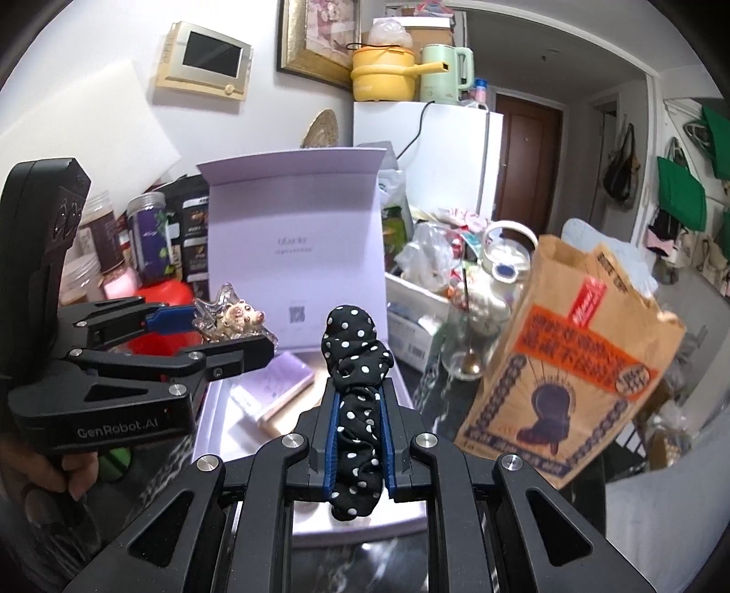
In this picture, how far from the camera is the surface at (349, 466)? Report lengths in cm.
~9.0 centimetres
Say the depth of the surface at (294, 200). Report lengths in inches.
~12.8 inches
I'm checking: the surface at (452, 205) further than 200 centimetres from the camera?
no
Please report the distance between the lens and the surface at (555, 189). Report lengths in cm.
~263.9 centimetres
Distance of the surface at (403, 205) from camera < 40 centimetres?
no
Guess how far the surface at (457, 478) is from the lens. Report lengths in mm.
~60 millimetres
